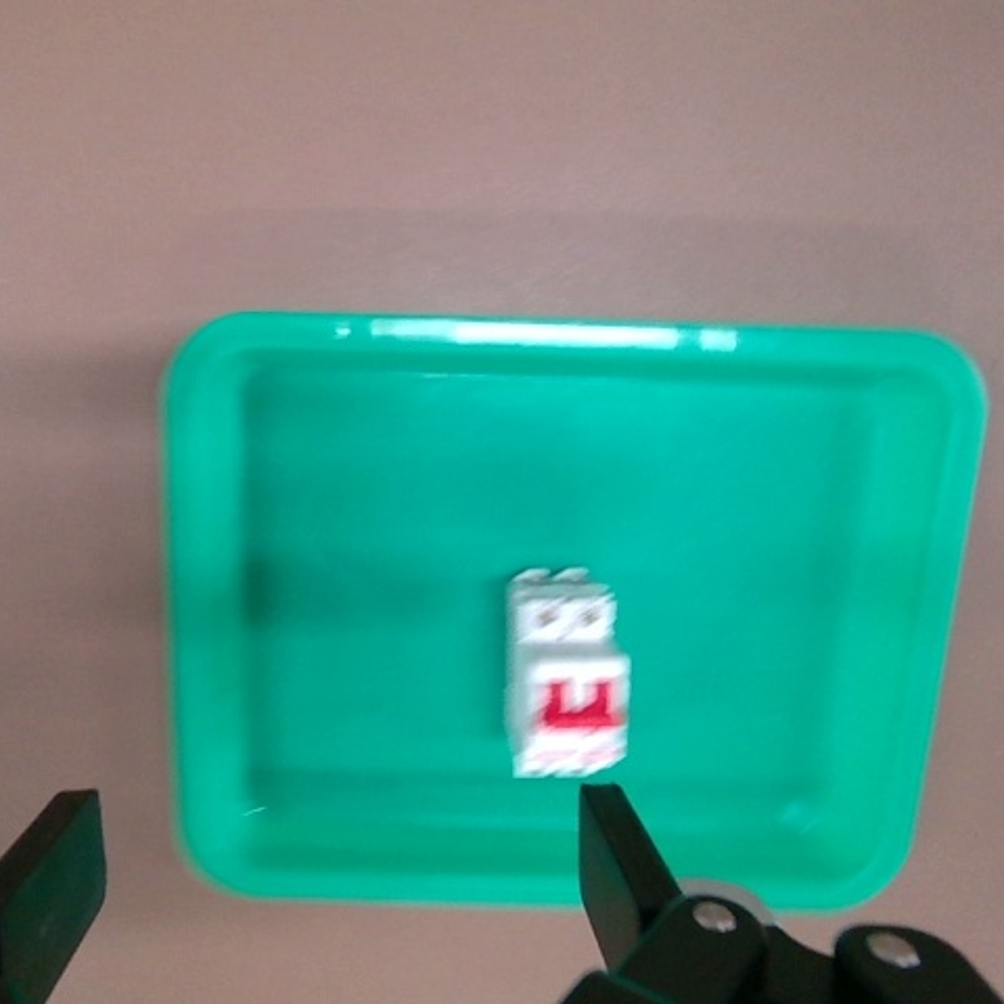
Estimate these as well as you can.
- the tray span across: 13 in.
- the tray depth (from camera): 14 in.
- range to the circuit breaker: 12 in.
